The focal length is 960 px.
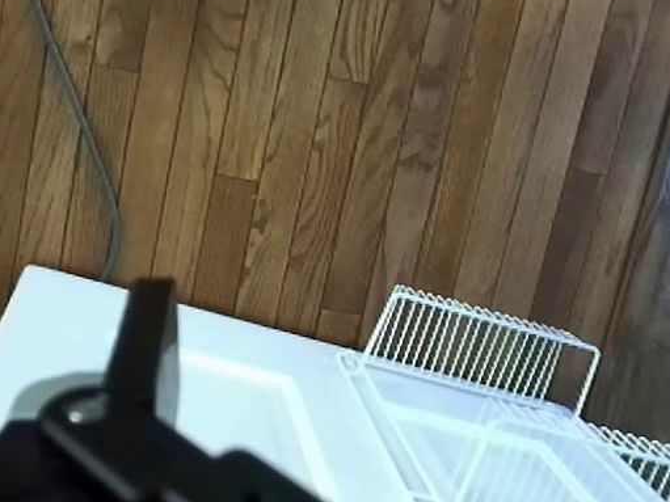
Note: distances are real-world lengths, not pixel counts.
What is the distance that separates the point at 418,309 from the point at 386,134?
0.798 feet

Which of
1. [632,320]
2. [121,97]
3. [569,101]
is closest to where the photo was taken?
[121,97]

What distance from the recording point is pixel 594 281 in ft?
4.769

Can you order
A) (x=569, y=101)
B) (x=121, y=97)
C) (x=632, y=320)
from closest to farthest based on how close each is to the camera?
(x=121, y=97), (x=569, y=101), (x=632, y=320)

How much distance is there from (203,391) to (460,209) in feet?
1.649

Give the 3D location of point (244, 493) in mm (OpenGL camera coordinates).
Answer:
(-9, -23, -93)

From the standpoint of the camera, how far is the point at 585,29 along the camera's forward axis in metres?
1.327

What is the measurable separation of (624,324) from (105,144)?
81.3 centimetres

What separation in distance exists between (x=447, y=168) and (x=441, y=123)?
0.064m

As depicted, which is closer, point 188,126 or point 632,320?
point 188,126

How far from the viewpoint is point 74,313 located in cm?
112.3

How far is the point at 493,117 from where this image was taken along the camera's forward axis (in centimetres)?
133.6

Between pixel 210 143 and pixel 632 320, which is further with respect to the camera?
pixel 632 320

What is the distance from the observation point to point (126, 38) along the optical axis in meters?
1.201

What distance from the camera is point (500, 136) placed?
52.99 inches

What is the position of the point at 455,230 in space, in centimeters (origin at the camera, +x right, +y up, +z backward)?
(16.7, 3.1, -137.1)

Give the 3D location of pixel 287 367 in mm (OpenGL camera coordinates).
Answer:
(-60, -144, -1202)

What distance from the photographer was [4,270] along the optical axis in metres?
1.266

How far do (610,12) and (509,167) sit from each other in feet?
0.812

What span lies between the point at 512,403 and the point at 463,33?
0.502 metres

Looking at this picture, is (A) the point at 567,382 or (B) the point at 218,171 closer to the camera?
(B) the point at 218,171

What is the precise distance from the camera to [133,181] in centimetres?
125.9

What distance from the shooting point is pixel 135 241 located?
1.285m
